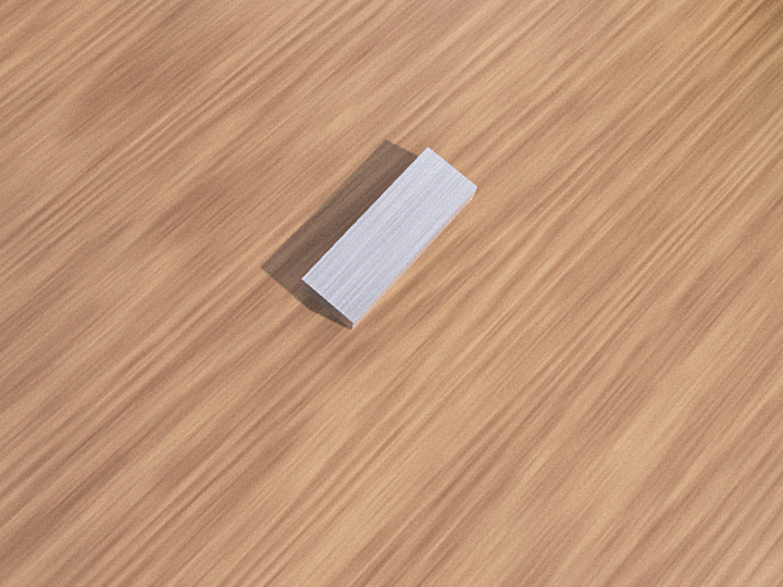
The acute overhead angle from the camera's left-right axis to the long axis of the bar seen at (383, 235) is 50 deg.
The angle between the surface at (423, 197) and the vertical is 90 deg.
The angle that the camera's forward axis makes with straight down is 18 deg.
